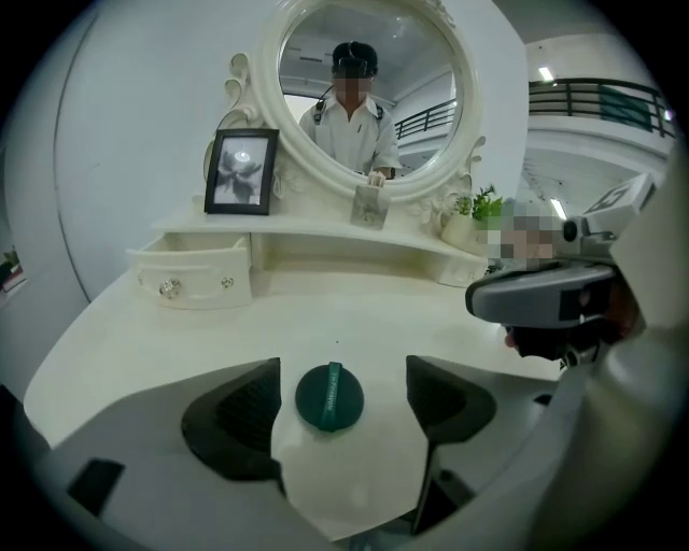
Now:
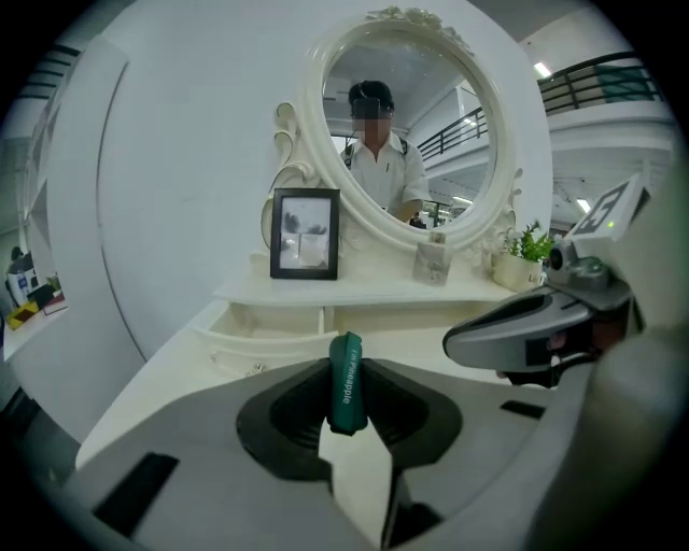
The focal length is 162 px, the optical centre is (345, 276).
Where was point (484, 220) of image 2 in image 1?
[435, 177]
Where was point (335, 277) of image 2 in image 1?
[267, 212]
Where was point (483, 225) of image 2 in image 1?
[434, 182]
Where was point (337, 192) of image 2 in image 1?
[276, 132]
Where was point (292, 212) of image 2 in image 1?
[230, 151]
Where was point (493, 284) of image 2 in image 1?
[441, 242]
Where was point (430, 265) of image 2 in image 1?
[364, 207]
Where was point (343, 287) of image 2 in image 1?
[273, 221]
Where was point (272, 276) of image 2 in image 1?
[207, 210]
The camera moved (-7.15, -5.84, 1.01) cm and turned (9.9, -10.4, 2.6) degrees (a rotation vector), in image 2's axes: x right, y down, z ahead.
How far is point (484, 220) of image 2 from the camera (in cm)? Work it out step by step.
Same point in image 1: (435, 177)
Lens distortion: too large to triangulate
Estimated depth ~ 31.0 cm
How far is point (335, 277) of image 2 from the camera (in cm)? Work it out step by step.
Same point in image 1: (267, 212)
Lens distortion: too large to triangulate
Estimated depth ~ 27.2 cm
